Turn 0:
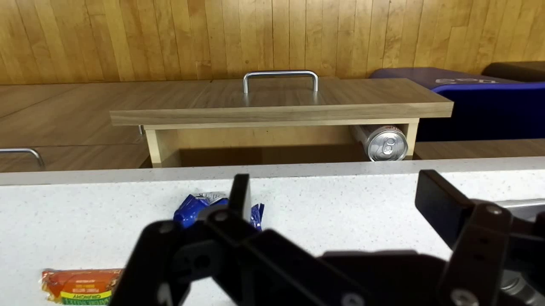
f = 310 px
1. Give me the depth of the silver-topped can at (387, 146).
42.0 cm
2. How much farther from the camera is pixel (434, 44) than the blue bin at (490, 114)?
34.9 cm
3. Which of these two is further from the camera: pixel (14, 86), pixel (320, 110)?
pixel (14, 86)
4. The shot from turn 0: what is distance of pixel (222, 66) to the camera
112.5 cm
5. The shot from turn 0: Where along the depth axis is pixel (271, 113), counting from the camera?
39.0 cm
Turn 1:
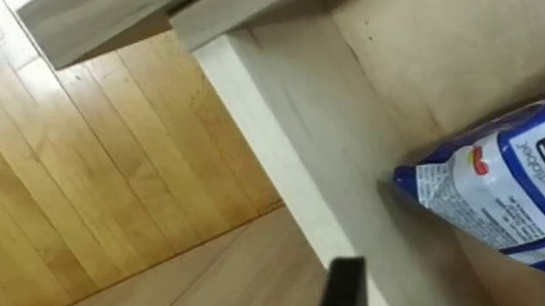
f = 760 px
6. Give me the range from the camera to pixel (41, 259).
136.5 cm
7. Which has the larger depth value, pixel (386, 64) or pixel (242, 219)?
pixel (242, 219)
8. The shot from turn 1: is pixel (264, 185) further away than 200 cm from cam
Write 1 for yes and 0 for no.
0
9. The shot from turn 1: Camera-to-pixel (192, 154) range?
118.1 cm
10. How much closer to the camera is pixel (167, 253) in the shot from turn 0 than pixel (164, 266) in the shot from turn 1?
109.6 cm
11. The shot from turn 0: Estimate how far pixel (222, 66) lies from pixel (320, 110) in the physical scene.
81.5 cm
